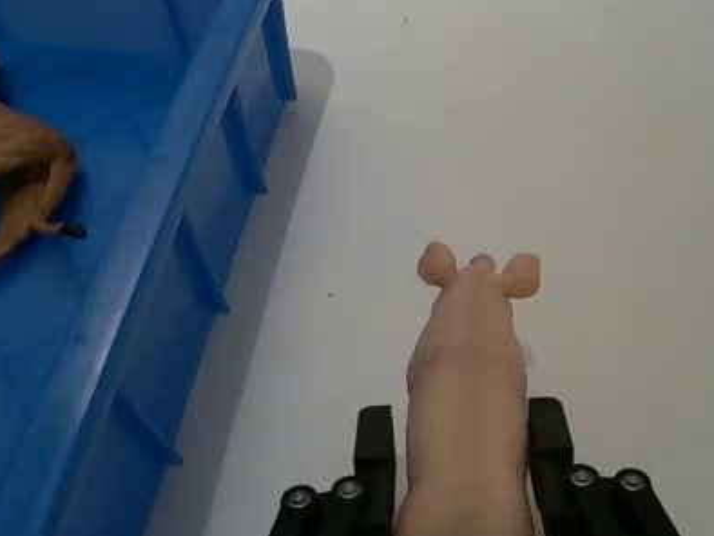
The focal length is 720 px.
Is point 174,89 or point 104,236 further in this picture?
point 174,89

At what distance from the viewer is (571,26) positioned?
0.300m

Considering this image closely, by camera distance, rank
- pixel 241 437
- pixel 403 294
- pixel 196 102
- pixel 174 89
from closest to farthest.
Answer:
pixel 196 102 → pixel 241 437 → pixel 403 294 → pixel 174 89

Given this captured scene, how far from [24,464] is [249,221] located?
12.9 cm

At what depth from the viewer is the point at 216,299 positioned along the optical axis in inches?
8.50

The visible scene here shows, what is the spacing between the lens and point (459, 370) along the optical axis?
0.160m

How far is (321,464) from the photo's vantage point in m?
0.201

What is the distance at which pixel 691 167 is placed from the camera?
0.254 meters

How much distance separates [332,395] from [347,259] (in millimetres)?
48

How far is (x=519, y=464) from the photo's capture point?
15.1cm

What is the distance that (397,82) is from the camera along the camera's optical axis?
284mm

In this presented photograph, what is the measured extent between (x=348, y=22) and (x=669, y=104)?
13.9 centimetres

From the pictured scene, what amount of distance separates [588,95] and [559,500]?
0.610 ft

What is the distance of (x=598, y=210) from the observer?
0.804 ft

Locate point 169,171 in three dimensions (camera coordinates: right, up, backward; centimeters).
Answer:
(-4.2, 2.2, -16.8)

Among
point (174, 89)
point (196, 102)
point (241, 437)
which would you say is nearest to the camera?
point (196, 102)

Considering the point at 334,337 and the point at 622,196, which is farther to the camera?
the point at 622,196

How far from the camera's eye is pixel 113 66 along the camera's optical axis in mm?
285

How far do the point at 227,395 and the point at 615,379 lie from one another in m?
0.115

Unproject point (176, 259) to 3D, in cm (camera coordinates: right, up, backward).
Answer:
(-4.5, 0.2, -18.5)

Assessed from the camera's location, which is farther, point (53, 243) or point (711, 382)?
point (53, 243)

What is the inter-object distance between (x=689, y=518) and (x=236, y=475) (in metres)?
0.123

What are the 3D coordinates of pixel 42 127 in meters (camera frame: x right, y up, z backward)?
(-0.100, 0.045, -0.239)
